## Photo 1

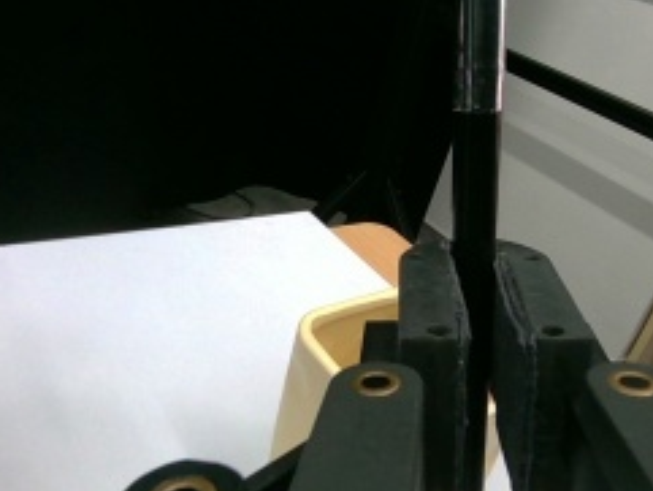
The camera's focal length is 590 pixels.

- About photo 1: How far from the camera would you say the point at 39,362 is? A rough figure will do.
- 35 cm
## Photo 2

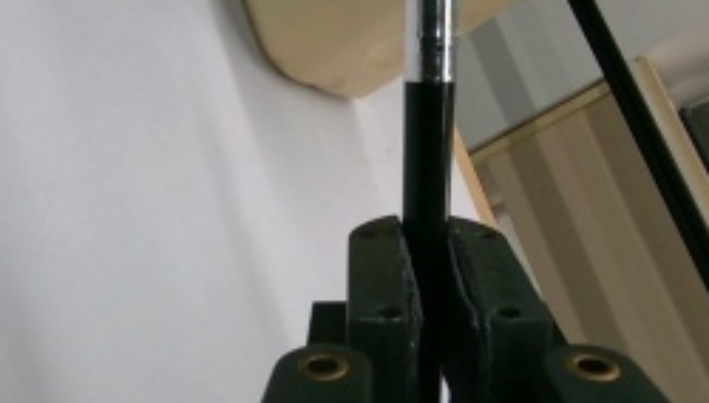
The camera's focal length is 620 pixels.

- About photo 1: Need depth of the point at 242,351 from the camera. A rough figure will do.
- 39 cm
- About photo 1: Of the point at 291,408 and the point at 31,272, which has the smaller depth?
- The point at 291,408
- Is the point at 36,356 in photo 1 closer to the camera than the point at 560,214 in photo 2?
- Yes
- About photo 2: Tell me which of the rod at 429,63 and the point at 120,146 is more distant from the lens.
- The point at 120,146
